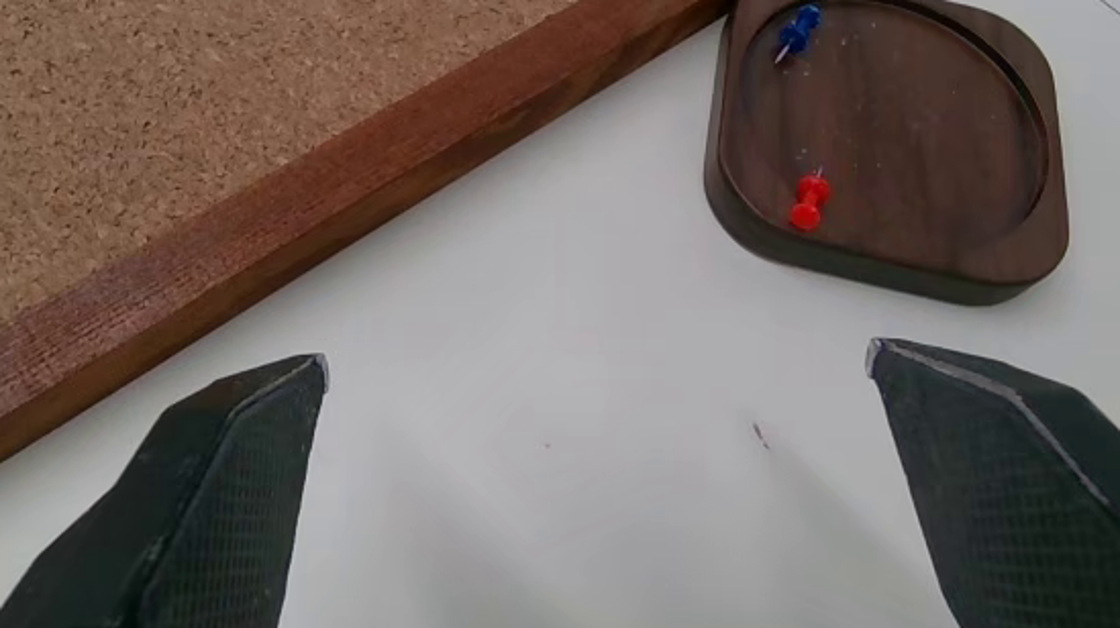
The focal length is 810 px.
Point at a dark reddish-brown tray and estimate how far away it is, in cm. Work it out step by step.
Pixel: (917, 100)
Opposite edges: (717, 98), (1061, 177)
Apparent size = √((1061 − 717)² + (177 − 98)²) = 353 px
Actual size ≈ 8.9 cm
Depth = focal length × actual size ÷ apparent size = 810 × 8.9 ÷ 353 = 20.4 cm
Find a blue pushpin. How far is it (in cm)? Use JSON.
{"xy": [794, 35], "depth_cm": 21.3}
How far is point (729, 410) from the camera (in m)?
0.180
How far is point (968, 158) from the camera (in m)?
0.202
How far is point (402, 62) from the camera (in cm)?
19.4
